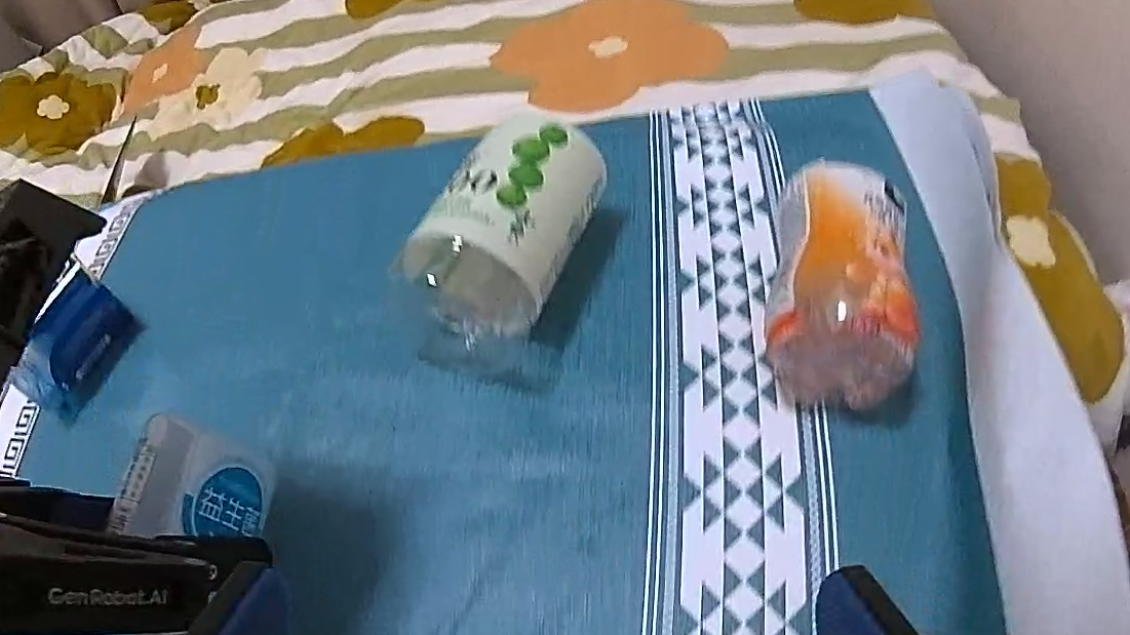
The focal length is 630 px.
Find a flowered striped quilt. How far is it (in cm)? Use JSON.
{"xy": [546, 24], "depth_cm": 75.4}
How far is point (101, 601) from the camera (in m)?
0.12
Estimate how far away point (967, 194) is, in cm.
23.0
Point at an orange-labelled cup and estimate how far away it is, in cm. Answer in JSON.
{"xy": [844, 301], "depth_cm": 19.7}
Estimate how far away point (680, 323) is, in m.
0.27
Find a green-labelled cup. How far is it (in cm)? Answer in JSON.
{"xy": [505, 244], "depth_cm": 23.4}
